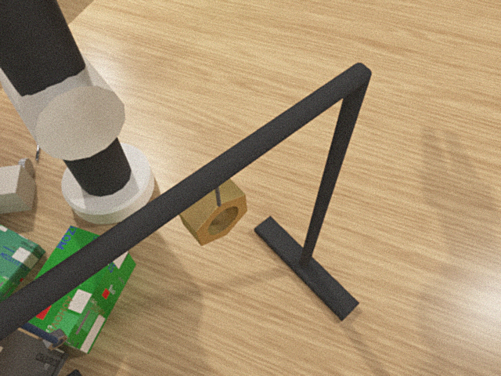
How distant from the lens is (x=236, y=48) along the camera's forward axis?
751 millimetres

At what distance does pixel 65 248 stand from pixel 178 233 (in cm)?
14.4

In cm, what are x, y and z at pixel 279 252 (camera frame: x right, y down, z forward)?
(3.8, 8.4, 51.6)

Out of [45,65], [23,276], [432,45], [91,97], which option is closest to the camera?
[45,65]

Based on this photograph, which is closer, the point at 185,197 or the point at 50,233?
the point at 185,197

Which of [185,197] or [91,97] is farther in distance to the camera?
[91,97]

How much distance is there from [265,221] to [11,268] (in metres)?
0.325

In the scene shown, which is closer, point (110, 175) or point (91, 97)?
point (91, 97)

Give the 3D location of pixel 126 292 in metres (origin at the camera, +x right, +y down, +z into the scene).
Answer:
(-0.156, 0.131, 0.499)

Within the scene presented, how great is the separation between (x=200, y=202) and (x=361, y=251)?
0.350 meters

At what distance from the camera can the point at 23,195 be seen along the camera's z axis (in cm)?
54.6

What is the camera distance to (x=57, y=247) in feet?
1.502

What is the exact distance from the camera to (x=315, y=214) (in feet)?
1.278

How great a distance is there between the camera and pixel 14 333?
355 millimetres

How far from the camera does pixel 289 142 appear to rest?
628mm

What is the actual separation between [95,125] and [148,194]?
163 mm

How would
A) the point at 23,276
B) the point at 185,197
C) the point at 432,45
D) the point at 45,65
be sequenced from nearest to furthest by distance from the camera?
the point at 185,197 → the point at 45,65 → the point at 23,276 → the point at 432,45

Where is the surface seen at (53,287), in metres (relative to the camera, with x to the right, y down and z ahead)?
(-0.083, 0.042, 0.167)

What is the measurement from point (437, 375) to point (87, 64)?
1.681ft

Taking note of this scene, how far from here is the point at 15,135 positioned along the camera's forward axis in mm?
637

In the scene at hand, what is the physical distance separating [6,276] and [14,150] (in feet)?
0.741

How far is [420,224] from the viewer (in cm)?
55.0

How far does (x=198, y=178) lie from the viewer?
0.195 m
